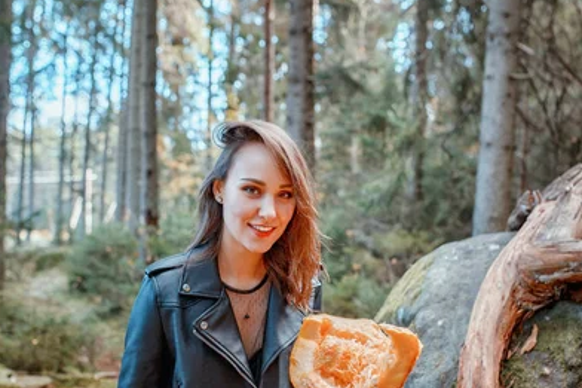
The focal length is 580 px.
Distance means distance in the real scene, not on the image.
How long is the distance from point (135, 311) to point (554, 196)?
119 inches

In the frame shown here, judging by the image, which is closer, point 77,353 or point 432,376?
point 432,376

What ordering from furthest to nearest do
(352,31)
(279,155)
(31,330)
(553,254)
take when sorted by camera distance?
(352,31)
(31,330)
(553,254)
(279,155)

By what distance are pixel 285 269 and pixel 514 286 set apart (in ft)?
4.64

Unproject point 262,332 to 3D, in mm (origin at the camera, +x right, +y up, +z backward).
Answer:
(-105, -499, -2059)

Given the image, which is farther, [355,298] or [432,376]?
[355,298]

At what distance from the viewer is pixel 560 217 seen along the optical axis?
11.2ft

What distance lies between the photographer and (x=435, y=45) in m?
8.86

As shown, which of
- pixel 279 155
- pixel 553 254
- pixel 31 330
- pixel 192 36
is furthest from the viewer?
pixel 192 36

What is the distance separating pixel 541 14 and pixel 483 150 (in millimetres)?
3168

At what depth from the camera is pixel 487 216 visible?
6426 mm

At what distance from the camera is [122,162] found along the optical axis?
867 inches

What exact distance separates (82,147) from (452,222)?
137 ft

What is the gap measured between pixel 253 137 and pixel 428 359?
186 cm

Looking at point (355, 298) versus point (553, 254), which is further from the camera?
point (355, 298)

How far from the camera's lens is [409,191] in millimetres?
10327

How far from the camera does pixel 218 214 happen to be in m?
2.13

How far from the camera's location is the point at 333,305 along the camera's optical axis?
8.69 m

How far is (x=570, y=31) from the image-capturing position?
972cm

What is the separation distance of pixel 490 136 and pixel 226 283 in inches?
202

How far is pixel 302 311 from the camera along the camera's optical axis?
214 cm

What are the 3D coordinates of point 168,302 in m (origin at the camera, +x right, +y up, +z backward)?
(-0.41, -0.36, -1.91)

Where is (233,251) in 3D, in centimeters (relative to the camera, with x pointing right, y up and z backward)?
(-20, -21, -206)
